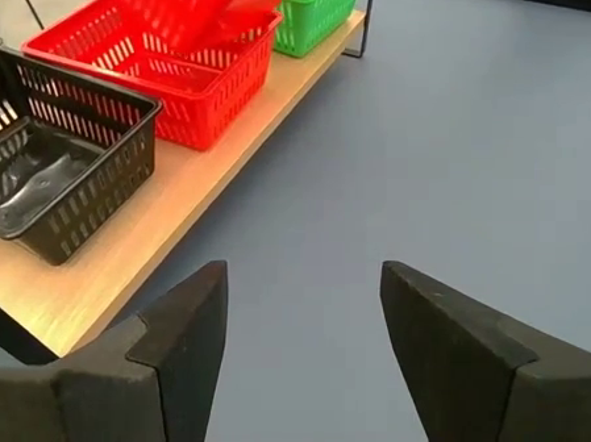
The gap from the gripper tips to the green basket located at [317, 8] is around 28.8 cm.
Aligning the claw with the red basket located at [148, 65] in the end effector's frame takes 11.0 cm left and 4.8 cm up.
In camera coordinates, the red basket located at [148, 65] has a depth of 36.3 cm.
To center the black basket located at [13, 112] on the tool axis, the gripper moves 19.7 cm left and 1.6 cm up.
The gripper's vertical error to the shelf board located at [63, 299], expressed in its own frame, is 6.9 cm down.
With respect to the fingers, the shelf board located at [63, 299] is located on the left.
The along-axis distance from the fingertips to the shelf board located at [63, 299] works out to 10.2 cm.
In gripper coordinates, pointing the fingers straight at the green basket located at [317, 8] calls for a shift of 3.1 cm right and 9.0 cm up.
